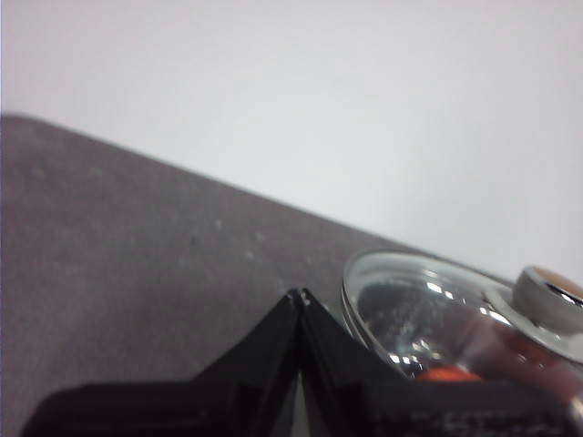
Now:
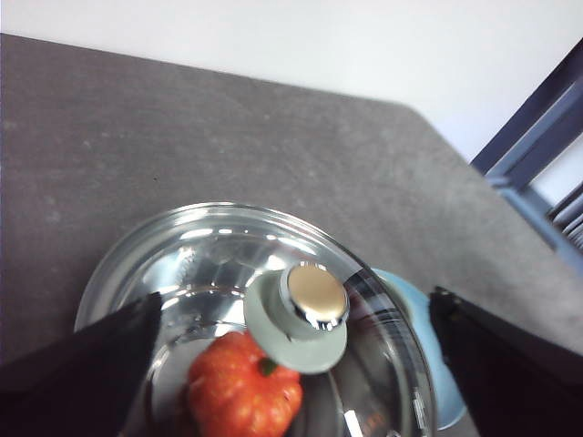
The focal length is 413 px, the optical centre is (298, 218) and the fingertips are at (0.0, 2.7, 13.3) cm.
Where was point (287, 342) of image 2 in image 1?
[535, 327]
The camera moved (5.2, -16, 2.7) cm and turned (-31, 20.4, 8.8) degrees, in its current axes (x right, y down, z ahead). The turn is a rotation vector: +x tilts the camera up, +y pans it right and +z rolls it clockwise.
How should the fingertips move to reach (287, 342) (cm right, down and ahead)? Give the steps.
Match in image 1: (535, 327)
Lens distortion: small
With the camera's turn undone = (535, 327) rotated by (31, -20.4, -8.8) degrees = (363, 73)
Disparity in y = 73 - 342 = -269 px
Pixels from centre = 73 - 218 = -145 px
Depth = (focal length * move down - pixels from centre * move ahead) / disparity = (413 * (-16) - (-145) * 2.7) / (-269) = (-6608 - (-391.5)) / (-269) = -6216.5 / (-269) = 23.1 cm
Right of the camera = (x - centre x) * depth / focal length = (287 - 298) * 23.1 / 413 = -0.6 cm
Down from the camera = (y - centre y) * depth / focal length = (342 - 218) * 23.1 / 413 = 6.9 cm
From the fingertips = (right, down, depth) - fingertips = (-0.6, 6.9, 23.1) - (0.0, 2.7, 13.3) = (-0.6, 4.2, 9.8) cm
Between the fingers? no
